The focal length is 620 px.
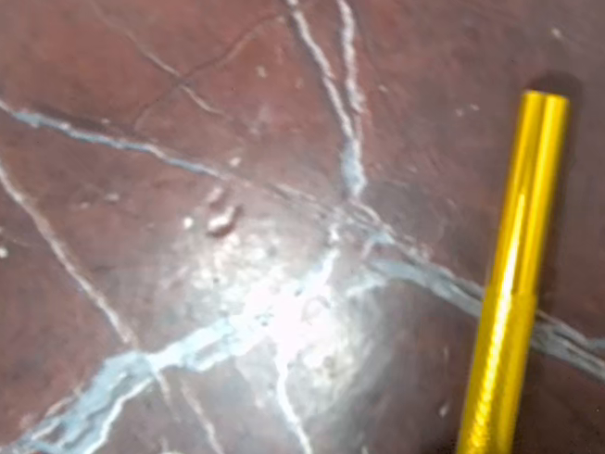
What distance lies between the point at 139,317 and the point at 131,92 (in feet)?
0.110

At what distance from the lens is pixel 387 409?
0.101 meters

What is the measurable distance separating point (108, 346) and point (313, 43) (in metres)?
0.057

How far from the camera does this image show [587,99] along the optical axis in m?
0.083

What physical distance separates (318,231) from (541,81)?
0.040m

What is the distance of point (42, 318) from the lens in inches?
4.64

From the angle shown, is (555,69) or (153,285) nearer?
(555,69)

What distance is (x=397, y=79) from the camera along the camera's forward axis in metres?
0.092

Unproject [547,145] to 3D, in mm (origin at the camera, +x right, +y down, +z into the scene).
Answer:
(35, -11, 83)

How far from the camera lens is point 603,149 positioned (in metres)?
0.083

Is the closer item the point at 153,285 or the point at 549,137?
the point at 549,137

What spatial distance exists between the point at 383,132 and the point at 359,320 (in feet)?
0.090

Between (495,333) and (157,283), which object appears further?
(157,283)

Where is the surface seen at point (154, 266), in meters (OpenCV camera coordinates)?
(-0.022, 0.005, 0.110)

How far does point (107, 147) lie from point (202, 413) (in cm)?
4.2

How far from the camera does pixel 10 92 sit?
0.113 meters

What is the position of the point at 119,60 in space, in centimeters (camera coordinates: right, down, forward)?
(-2.7, -2.5, 10.6)

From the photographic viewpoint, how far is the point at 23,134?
0.372ft

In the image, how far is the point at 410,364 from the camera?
0.323 feet

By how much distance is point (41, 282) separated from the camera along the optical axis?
0.117 m
